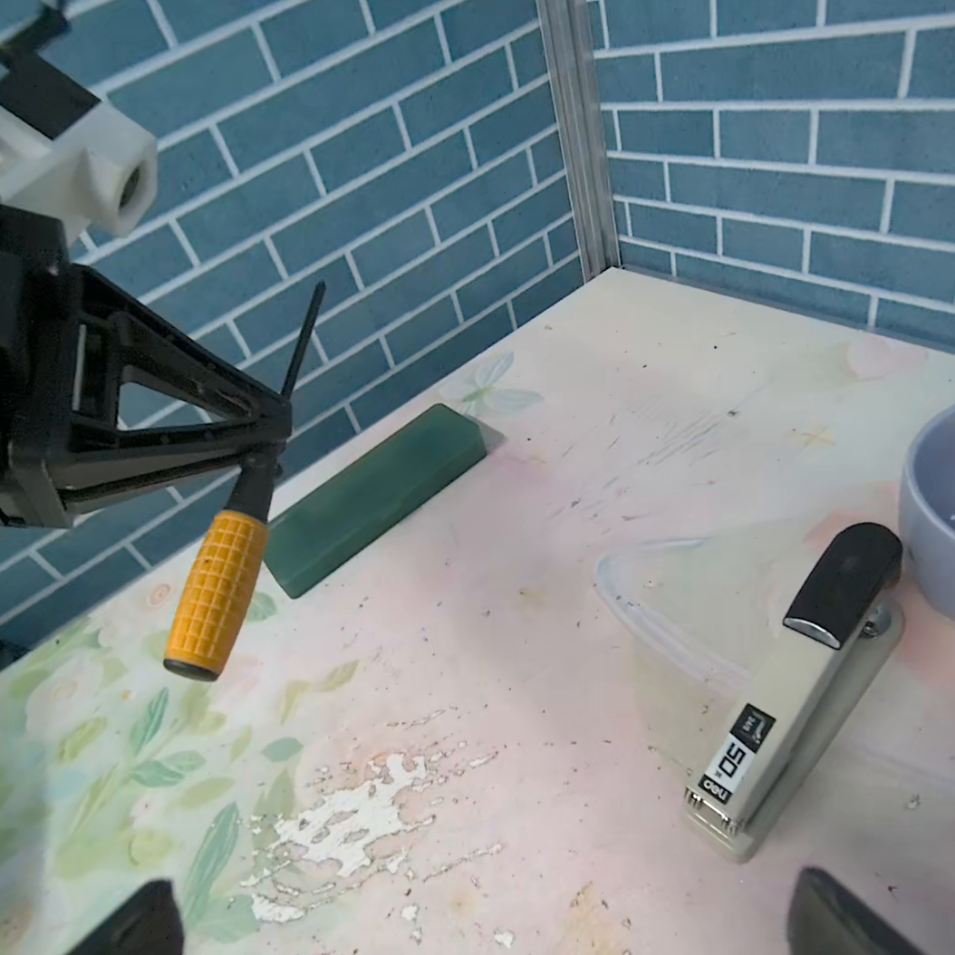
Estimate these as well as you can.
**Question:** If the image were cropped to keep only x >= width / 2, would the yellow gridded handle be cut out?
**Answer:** yes

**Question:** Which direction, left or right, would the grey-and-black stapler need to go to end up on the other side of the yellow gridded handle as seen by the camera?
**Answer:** left

